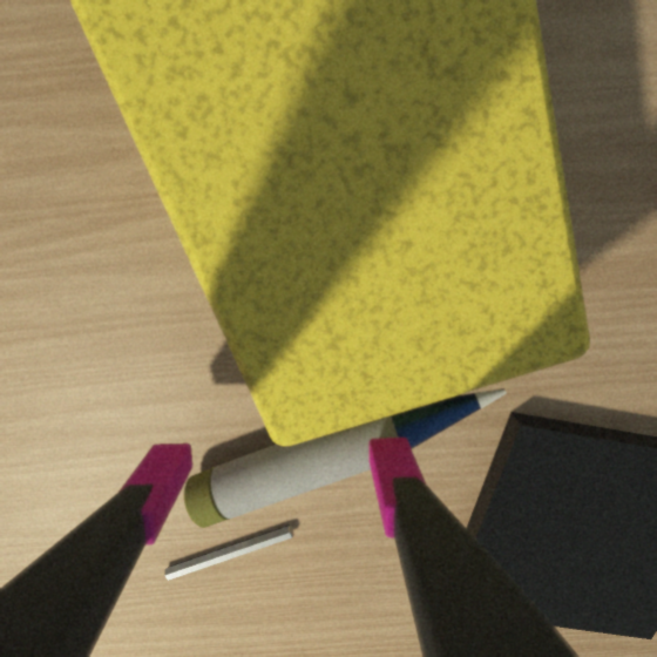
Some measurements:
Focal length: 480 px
Prompt: Ranking the sponge at (356, 191) and the spot at pixel (231, 359) by distance from the camera, which comes out farther?
A. the spot at pixel (231, 359)
B. the sponge at (356, 191)
Response: A

Prompt: How far apart, point to point, are the marker at (315, 460) and the tile at (575, 522)?
A. 8.3 cm
B. 14.3 cm
Response: A

Prompt: Where along the depth axis is the marker at (315, 460), counting from the camera?
A. 12.7 cm
B. 48.2 cm
C. 24.7 cm
Response: A

Prompt: Could you estimate how far the tile at (575, 522) is from the camera?
A. 14.4 cm
B. 51.8 cm
C. 98.2 cm
D. 27.3 cm
Response: A

